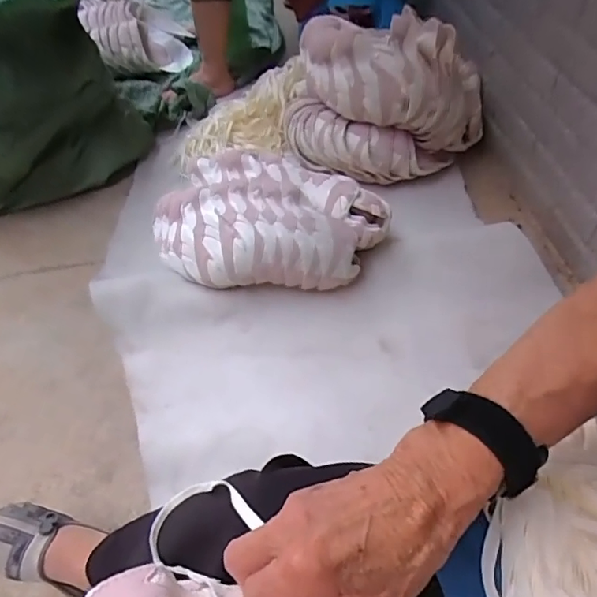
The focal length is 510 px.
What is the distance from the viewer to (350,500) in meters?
0.250

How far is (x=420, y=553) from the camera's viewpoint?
0.236 m

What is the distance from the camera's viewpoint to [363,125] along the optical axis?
3.739 ft

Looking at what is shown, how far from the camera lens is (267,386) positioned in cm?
85.2

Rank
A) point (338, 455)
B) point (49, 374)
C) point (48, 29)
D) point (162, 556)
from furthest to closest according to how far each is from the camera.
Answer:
point (48, 29)
point (49, 374)
point (338, 455)
point (162, 556)

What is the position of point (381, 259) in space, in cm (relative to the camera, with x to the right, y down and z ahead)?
(16.4, -7.6, 102.3)

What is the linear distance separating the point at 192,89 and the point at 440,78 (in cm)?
71.6

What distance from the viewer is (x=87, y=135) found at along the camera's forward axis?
1.282 m

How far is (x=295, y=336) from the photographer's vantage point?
0.913 meters

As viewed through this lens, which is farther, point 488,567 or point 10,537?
point 10,537

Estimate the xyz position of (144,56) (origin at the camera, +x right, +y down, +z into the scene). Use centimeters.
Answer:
(-48.6, -76.3, 164.7)

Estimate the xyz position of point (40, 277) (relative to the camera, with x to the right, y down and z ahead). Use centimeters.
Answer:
(-55.5, -4.3, 110.5)

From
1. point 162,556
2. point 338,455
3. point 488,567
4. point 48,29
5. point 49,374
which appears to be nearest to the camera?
point 488,567

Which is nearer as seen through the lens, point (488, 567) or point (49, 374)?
point (488, 567)

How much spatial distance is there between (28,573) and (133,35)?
158.0 centimetres

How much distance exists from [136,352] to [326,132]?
25.15 inches

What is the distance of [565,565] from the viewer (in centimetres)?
27.4

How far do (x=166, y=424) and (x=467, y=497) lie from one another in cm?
64.8

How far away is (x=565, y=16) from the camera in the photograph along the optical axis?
918 millimetres

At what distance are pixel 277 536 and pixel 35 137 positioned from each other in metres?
1.185

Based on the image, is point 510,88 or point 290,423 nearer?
point 290,423

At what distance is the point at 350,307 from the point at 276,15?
1.546 m

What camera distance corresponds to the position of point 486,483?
24.1 cm
